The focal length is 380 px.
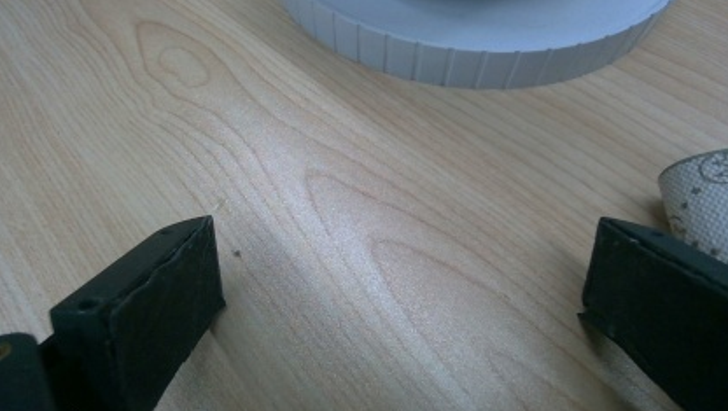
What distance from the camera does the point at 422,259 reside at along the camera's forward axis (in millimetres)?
100

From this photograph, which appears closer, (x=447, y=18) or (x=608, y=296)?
(x=608, y=296)

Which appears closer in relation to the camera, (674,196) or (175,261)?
(175,261)

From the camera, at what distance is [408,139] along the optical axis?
0.118 m

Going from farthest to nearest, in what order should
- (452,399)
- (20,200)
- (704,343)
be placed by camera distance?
(20,200), (452,399), (704,343)

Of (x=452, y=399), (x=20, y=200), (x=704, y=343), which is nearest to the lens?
(x=704, y=343)

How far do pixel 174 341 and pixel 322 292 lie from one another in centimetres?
3.9

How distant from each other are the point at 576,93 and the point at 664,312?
84 mm

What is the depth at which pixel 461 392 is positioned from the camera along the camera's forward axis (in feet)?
0.281

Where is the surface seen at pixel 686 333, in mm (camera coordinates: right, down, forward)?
(53, 21, 62)

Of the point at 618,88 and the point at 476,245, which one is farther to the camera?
the point at 618,88

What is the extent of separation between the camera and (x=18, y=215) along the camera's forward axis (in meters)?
0.108

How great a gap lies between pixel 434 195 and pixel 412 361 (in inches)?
1.78

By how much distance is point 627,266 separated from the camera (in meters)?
0.072

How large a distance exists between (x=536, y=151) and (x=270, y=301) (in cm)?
8.8

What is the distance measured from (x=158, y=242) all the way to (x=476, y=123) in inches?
3.75

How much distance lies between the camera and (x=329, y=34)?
13.2cm

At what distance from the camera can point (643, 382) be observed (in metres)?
0.086

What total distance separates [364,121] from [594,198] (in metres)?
0.071

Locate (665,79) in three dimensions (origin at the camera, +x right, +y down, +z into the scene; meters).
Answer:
(0.103, -0.043, 0.128)

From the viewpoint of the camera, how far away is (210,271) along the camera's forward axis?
0.077 metres

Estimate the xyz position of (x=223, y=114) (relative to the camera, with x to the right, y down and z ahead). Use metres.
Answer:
(-0.046, -0.030, 0.124)

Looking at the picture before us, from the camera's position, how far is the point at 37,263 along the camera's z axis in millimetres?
101
